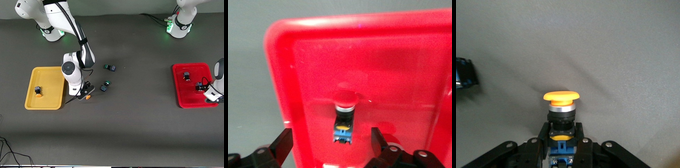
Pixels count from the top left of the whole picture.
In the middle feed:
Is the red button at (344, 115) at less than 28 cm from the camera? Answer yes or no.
Yes

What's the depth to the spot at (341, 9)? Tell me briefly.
About 16.9 cm.

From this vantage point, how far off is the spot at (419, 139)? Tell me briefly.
22.8 cm from the camera.

